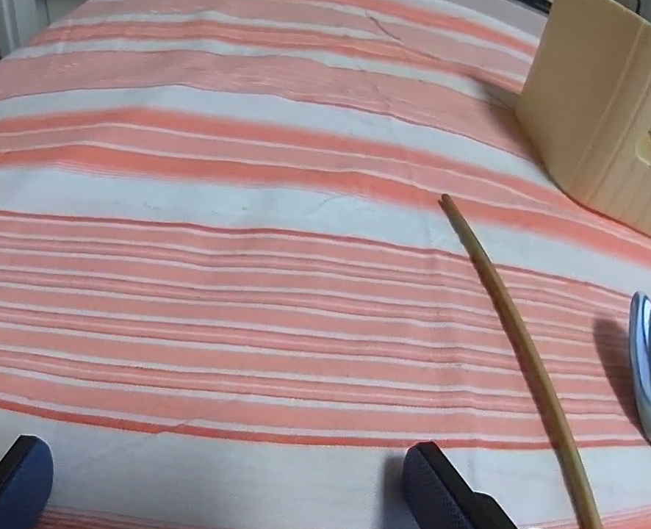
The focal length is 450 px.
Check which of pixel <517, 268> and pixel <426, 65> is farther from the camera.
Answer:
pixel <426, 65>
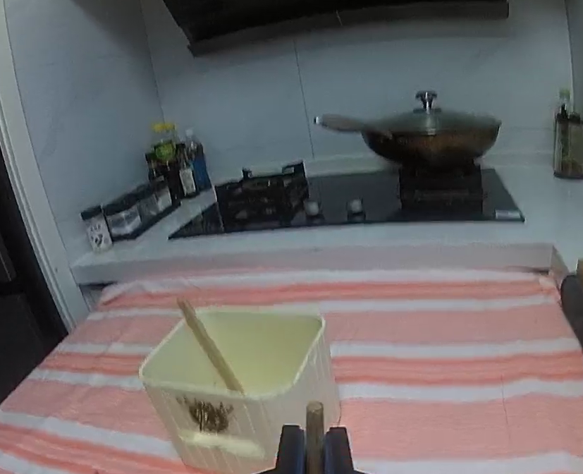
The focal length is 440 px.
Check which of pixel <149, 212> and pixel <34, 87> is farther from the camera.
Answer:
pixel <149, 212>
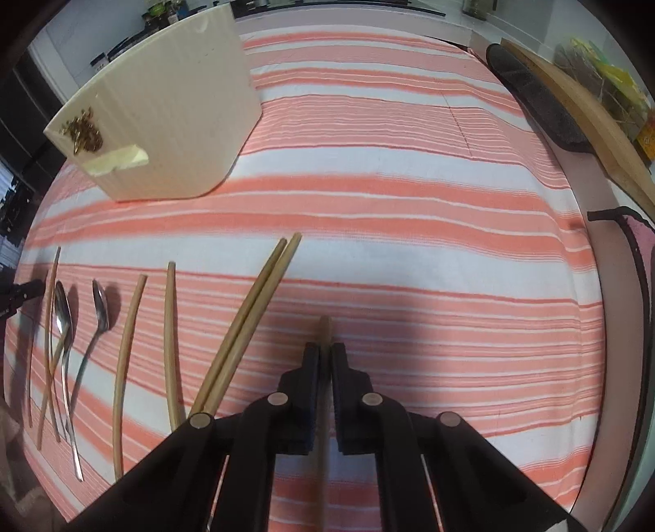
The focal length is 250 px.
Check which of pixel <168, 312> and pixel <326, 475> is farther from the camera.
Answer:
pixel <168, 312>
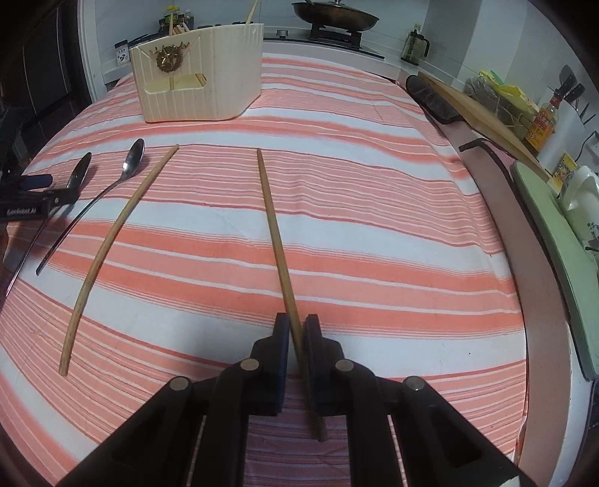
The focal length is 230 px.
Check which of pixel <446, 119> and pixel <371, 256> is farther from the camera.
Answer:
pixel <446, 119>
